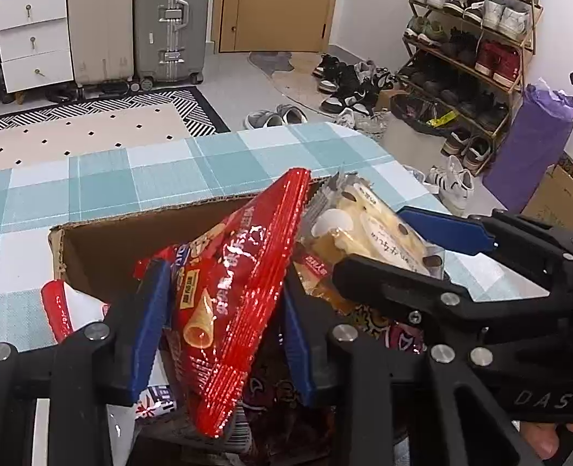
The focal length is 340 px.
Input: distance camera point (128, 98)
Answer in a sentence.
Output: Point (128, 98) has a depth from the camera of 1.600 m.
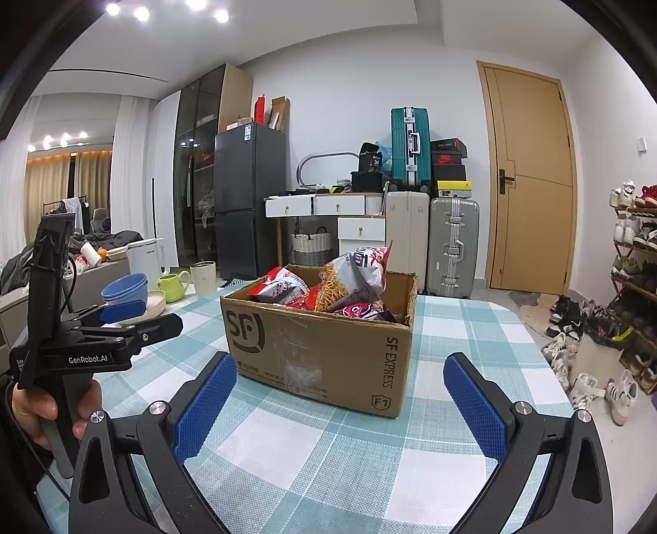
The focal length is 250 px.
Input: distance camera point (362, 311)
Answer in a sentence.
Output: Point (362, 311) has a depth from the camera of 0.270 m.
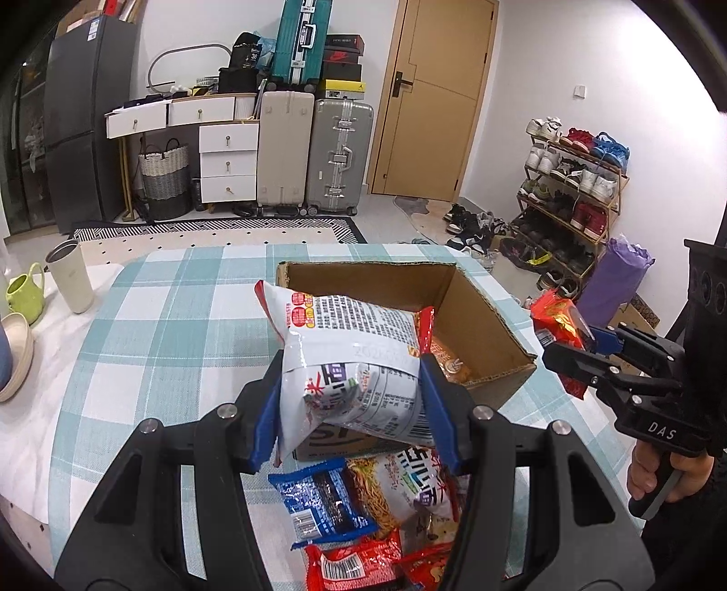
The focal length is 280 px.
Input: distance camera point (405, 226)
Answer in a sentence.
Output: Point (405, 226) has a depth from the camera of 2.376 m.
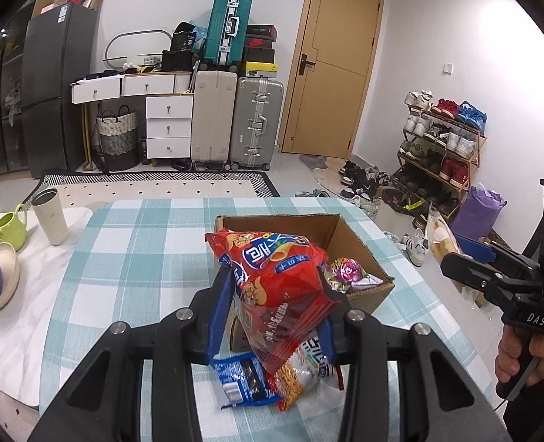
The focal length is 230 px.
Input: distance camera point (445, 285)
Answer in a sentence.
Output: Point (445, 285) has a depth from the camera of 1.276 m.
